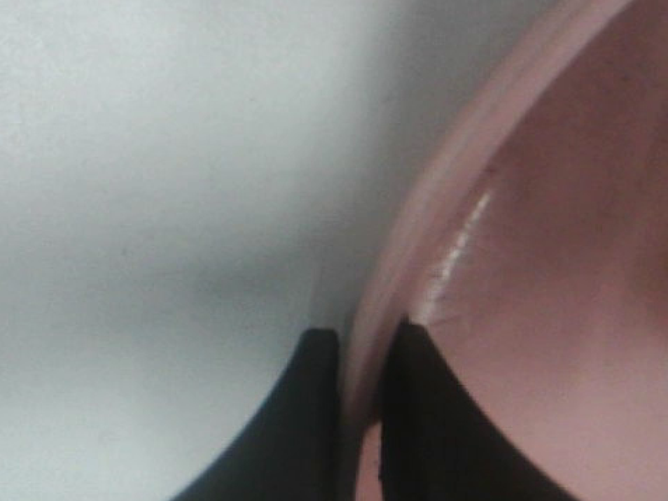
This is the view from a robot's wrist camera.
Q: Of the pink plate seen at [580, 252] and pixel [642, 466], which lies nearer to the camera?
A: The pink plate seen at [580, 252]
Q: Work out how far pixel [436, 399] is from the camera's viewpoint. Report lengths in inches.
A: 3.7 inches
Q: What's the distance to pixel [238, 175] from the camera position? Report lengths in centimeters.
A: 10.7 centimeters
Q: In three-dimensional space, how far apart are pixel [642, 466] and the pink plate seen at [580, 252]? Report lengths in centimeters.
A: 4.9 centimeters
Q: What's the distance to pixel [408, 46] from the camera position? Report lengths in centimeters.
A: 10.1 centimeters
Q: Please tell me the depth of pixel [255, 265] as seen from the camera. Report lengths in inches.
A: 4.5 inches
